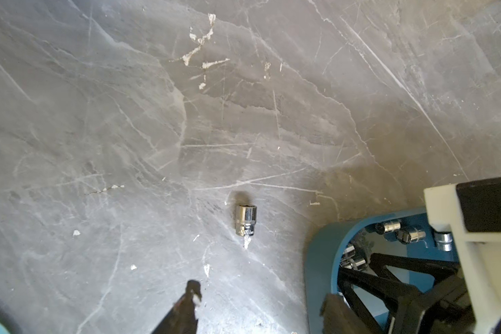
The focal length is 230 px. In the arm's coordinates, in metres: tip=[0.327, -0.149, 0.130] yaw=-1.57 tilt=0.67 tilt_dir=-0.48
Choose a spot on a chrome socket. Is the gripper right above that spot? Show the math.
Chrome socket: at (246, 220)
Where the gripper would land: (211, 252)
Error right in the picture ≈ 0.028 m
Error up in the picture ≈ 0.028 m
Picture right, in the arm's axes = (cos(yaw), sin(yaw)) = (cos(-1.57), sin(-1.57)) = (0.001, -1.000)
Picture up, in the arm's axes = (-sin(yaw), cos(yaw)) = (1.000, 0.001)
Move = error right × picture right + error up × picture up = 0.028 × (0.001, -1.000) + 0.028 × (1.000, 0.001) = (0.028, -0.028) m
Goal = tip + move = (0.327, -0.149) + (0.028, -0.028) = (0.355, -0.177) m
Length of the move = √(0.028² + (-0.028)²) = 0.040 m
Lined up (within 0.02 m)? 0.040 ≥ 0.02, so no
